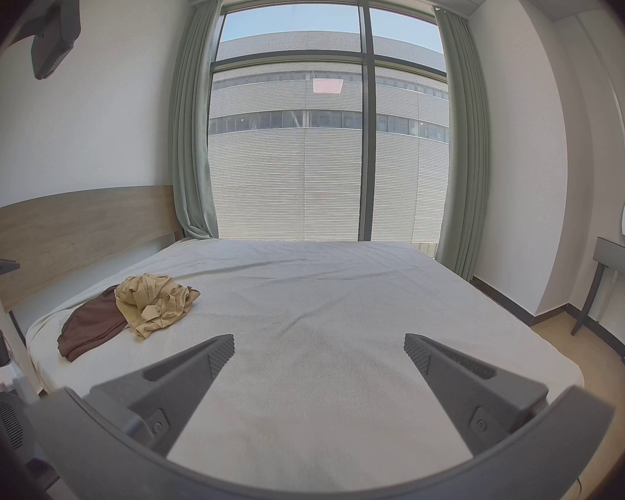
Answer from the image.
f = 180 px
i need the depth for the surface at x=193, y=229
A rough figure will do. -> 140 centimetres
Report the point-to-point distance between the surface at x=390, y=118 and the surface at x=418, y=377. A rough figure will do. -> 173 centimetres
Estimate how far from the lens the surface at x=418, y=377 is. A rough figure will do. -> 32 centimetres
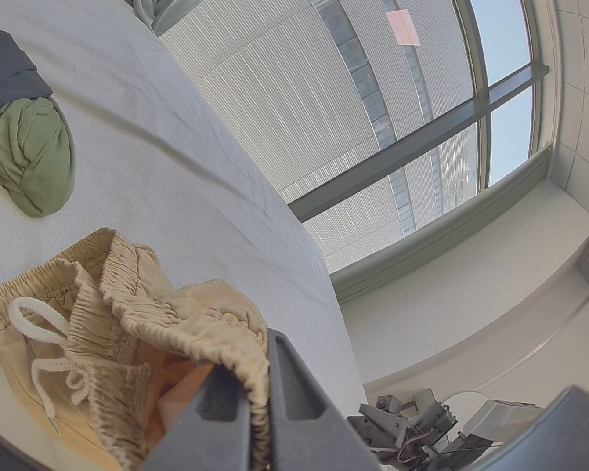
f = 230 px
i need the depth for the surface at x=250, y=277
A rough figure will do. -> 50 centimetres
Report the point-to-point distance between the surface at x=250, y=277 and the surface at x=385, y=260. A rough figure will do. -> 163 centimetres
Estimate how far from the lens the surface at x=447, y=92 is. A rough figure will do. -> 125 centimetres
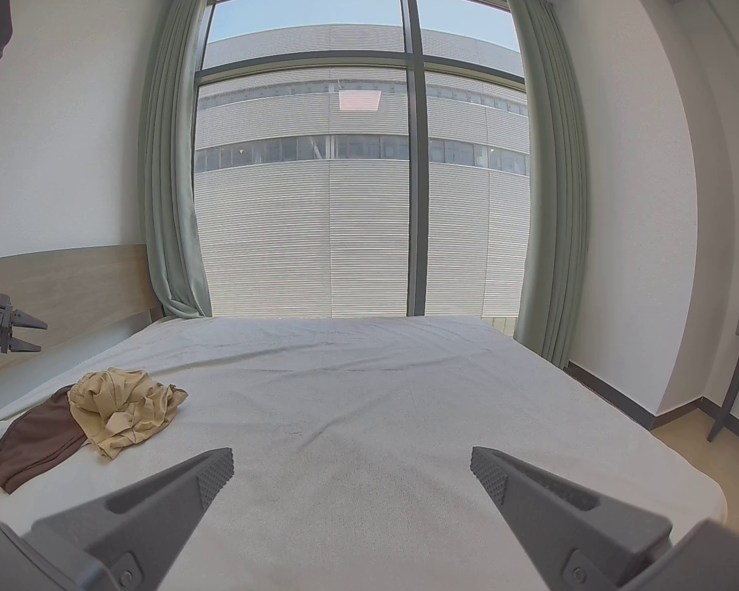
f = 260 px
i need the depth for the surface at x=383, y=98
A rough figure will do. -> 145 centimetres
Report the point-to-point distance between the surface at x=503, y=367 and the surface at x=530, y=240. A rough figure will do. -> 103 centimetres
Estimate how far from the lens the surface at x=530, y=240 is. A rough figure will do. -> 147 centimetres
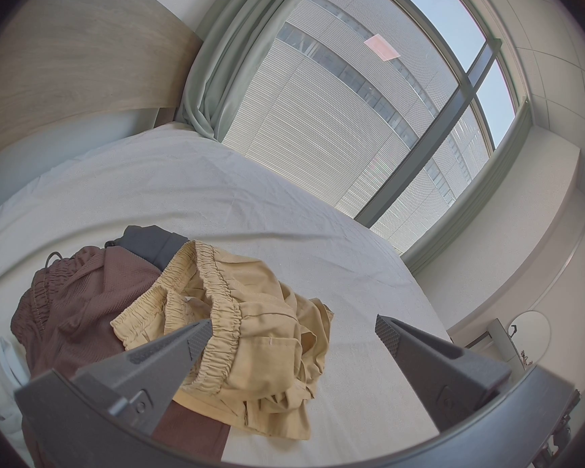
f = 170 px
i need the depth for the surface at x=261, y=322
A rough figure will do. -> 16 centimetres
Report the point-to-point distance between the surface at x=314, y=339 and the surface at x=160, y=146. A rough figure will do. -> 77 centimetres
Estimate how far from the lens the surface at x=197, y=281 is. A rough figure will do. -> 24 centimetres
